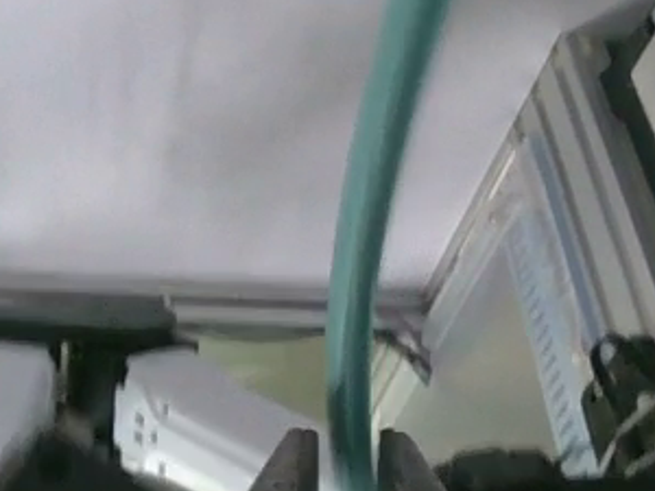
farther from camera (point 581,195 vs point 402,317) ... point 402,317
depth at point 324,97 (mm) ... 620
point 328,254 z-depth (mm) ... 745
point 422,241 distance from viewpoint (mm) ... 745
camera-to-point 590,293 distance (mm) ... 531
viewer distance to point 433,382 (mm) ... 772
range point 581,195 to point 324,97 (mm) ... 178
